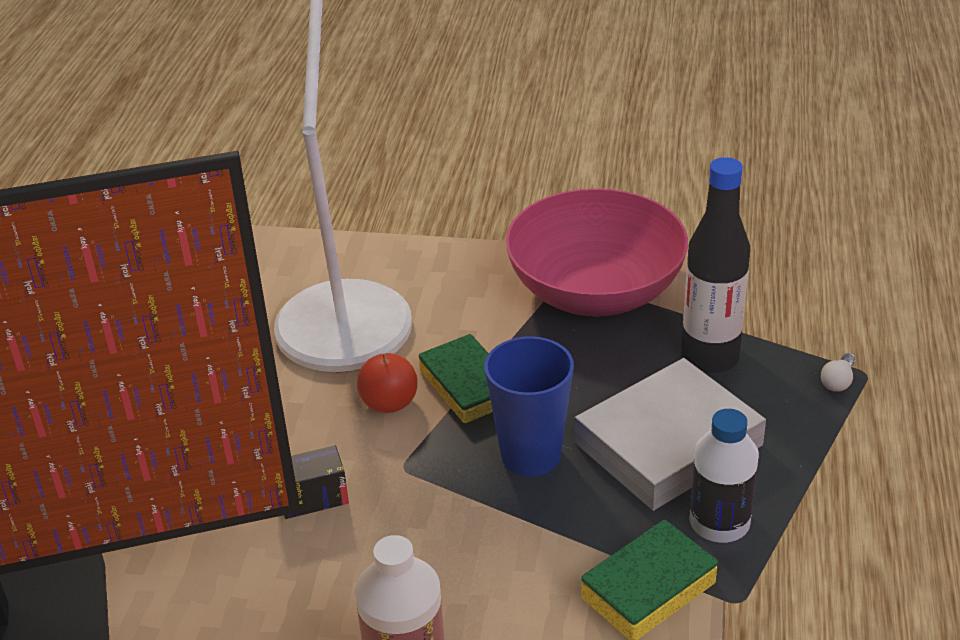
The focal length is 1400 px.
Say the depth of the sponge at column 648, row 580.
1.18 metres

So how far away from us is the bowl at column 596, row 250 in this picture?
1.59 metres

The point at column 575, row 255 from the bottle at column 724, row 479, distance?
0.45 metres

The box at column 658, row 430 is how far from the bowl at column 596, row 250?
0.33 metres

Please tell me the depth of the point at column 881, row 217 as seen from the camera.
2.94 metres

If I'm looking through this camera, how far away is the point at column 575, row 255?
1.58 metres

